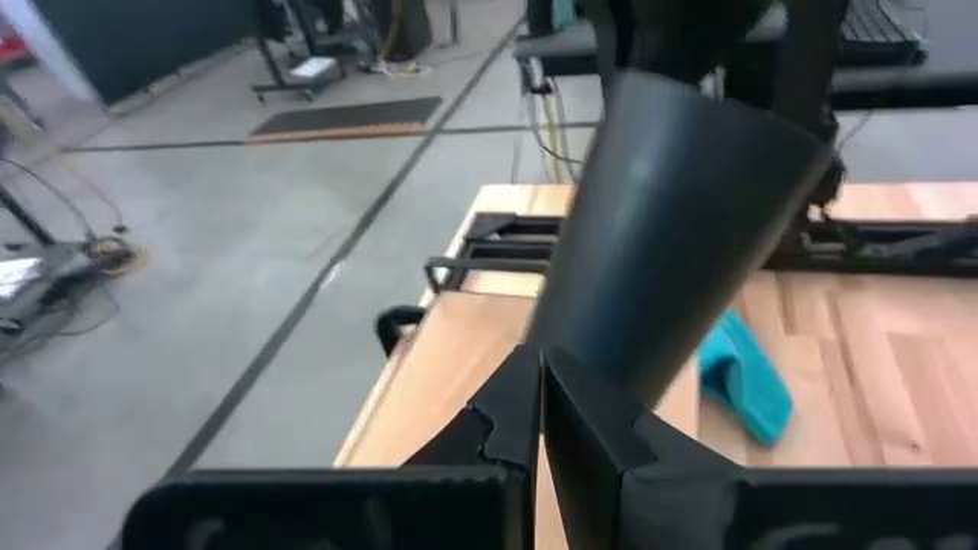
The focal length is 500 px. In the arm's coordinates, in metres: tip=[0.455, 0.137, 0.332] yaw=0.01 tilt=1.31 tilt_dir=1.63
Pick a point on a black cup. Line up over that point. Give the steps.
Black cup: at (673, 229)
Where the gripper would land: below the image
Offset right in the image ≈ 0.046 m
Offset up in the image ≈ 0.057 m
Image right, in the arm's axes = (cos(yaw), sin(yaw)) = (cos(0.01), sin(0.01)) = (1.000, 0.010)
Image up, in the arm's axes = (-sin(yaw), cos(yaw)) = (-0.010, 1.000)
Move = offset right · image right + offset up · image up = 0.046 · (1.000, 0.010) + 0.057 · (-0.010, 1.000) = (0.045, 0.057) m
New position = tip + move = (0.455, 0.137) + (0.045, 0.057) = (0.500, 0.194) m
Distance to move = √(0.045² + 0.057²) = 0.073 m
Lined up before moving (within 0.02 m)? 0.073 ≥ 0.02, so no
